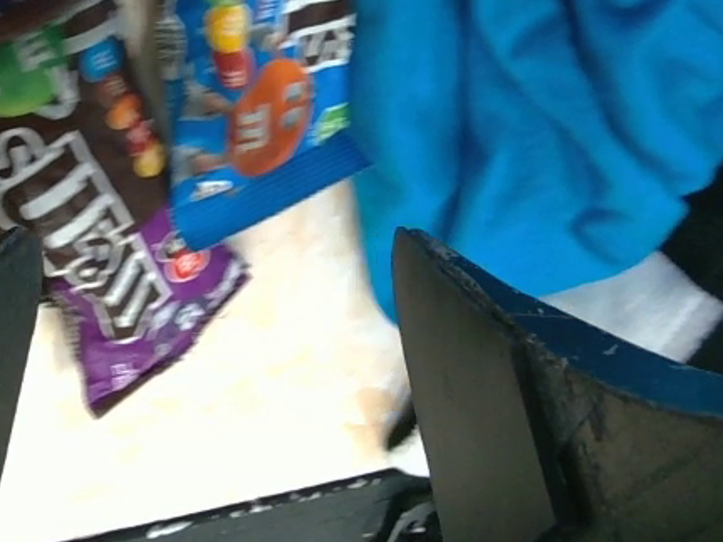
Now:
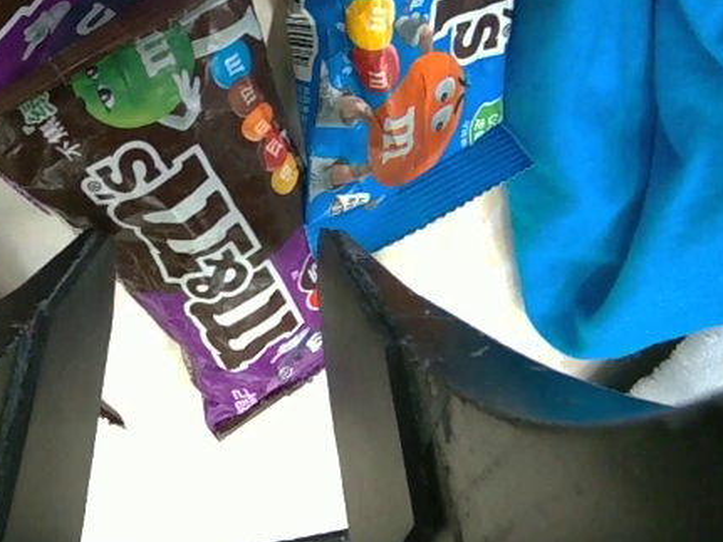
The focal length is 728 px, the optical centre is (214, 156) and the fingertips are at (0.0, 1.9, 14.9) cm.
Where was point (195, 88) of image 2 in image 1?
[68, 81]
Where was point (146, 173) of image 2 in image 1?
[24, 159]
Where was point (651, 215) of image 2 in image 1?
[466, 205]
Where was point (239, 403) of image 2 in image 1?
[117, 379]
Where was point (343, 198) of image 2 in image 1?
[205, 185]
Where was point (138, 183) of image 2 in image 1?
[17, 169]
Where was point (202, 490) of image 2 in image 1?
[80, 470]
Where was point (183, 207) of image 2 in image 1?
[59, 190]
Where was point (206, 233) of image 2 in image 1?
[81, 215]
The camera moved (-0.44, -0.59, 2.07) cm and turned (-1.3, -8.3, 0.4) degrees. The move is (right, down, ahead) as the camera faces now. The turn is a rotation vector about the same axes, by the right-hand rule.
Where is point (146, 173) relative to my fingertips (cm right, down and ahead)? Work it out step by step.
Match in image 1: (24, 159)
Lens distortion: small
Corrected for the turn = (24, 159) rotated by (1.3, 8.3, -0.4) degrees = (133, 144)
Shift in y = 144 − 173 = -29 px
Pixels from centre = 144 − 156 = -12 px
Depth = (focal length × move down − pixels from centre × move ahead) ÷ shift = (728 × (-0.59) − (-12) × 2.07) ÷ (-29) = (-429.52 − (-24.84)) ÷ (-29) = -404.68 ÷ (-29) = 14.0 cm
Right of the camera = (x − centre x) × depth ÷ focal length = (146 − 214) × 14.0 ÷ 728 = -1.3 cm
Down from the camera = (y − centre y) × depth ÷ focal length = (173 − 156) × 14.0 ÷ 728 = 0.3 cm
From the fingertips = (right, down, depth) − fingertips = (-1.3, 0.3, 14.0) − (0.0, 1.9, 14.9) = (-1.3, -1.6, -0.9) cm
Between the fingers? maybe
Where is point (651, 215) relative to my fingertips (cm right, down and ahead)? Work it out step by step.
Match in image 1: (466, 205)
Lens distortion: small
Corrected for the turn = (466, 205) rotated by (1.3, 8.3, -0.4) degrees = (591, 189)
Shift in x = 591 − 651 = -60 px
Pixels from centre = 591 − 214 = 377 px
Depth = (focal length × move right − pixels from centre × move ahead) ÷ shift = (728 × (-0.44) − 377 × 2.07) ÷ (-60) = (-320.32 − 780.39) ÷ (-60) = -1100.71 ÷ (-60) = 18.3 cm
Right of the camera = (x − centre x) × depth ÷ focal length = (651 − 214) × 18.3 ÷ 728 = 11.0 cm
Down from the camera = (y − centre y) × depth ÷ focal length = (215 − 156) × 18.3 ÷ 728 = 1.5 cm
From the fingertips = (right, down, depth) − fingertips = (11.0, 1.5, 18.3) − (0.0, 1.9, 14.9) = (11.0, -0.4, 3.4) cm
Between the fingers? no
